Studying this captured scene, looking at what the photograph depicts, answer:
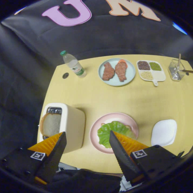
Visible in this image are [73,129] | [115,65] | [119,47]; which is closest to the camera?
[73,129]

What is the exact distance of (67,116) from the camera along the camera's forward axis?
27.1 centimetres

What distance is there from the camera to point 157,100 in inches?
14.17

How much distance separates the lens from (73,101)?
489 millimetres

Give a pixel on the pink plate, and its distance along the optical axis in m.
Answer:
[101,120], 0.376 m

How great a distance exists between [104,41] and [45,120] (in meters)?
0.684

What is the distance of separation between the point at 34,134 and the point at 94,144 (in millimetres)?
713

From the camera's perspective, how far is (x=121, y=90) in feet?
1.439

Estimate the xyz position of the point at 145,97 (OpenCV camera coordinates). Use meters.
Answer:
(0.240, 0.001, 0.387)

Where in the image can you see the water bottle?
(73,64)

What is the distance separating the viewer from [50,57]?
69.3cm

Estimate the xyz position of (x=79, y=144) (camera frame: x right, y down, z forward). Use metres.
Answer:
(-0.074, 0.247, 0.336)

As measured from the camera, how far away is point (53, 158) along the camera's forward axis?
0.062m

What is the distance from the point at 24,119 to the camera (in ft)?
1.865

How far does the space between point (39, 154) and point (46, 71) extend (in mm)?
911

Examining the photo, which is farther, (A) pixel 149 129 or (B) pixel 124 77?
(B) pixel 124 77

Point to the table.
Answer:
[145, 101]

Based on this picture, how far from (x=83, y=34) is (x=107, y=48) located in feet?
0.755

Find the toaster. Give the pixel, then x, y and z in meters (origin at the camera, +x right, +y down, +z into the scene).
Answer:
(73, 120), at (-0.085, 0.103, 0.307)

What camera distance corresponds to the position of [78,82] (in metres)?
0.544

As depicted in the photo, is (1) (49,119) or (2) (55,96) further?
(2) (55,96)
